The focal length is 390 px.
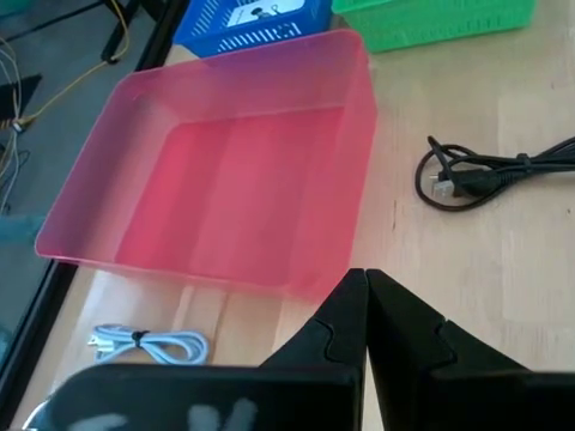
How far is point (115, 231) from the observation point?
1.254 ft

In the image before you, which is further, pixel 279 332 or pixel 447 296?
pixel 279 332

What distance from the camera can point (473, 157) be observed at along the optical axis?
0.239 m

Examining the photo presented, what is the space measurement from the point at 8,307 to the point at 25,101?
1782 mm

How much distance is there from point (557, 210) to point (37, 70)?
3893mm

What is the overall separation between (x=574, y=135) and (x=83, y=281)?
42.0 cm

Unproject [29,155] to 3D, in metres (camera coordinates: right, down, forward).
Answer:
(-1.655, -0.389, 2.617)

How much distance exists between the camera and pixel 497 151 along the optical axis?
24.8 cm

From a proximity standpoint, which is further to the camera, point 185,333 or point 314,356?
point 185,333

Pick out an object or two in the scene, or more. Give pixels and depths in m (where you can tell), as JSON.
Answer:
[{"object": "red bin", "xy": [230, 180], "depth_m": 0.354}, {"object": "black cable", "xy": [528, 168]}, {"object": "small white cable", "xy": [152, 347]}]

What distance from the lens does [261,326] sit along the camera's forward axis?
27.3cm

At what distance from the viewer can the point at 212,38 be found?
381mm

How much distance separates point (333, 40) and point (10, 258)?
2478 millimetres

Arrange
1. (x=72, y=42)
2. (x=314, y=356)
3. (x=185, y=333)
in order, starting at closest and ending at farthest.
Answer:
(x=314, y=356) → (x=185, y=333) → (x=72, y=42)

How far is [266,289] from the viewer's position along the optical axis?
0.810 ft

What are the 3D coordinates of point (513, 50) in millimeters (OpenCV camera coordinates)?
(168, -123, 276)

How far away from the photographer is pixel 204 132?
1.319 ft

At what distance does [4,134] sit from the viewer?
2.929 meters
